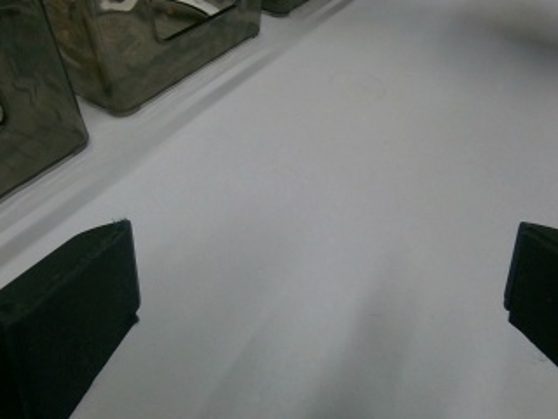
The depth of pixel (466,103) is 26.5 centimetres.
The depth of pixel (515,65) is 31.0 centimetres.
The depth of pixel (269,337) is 14.3 centimetres.
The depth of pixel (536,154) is 23.2 centimetres.
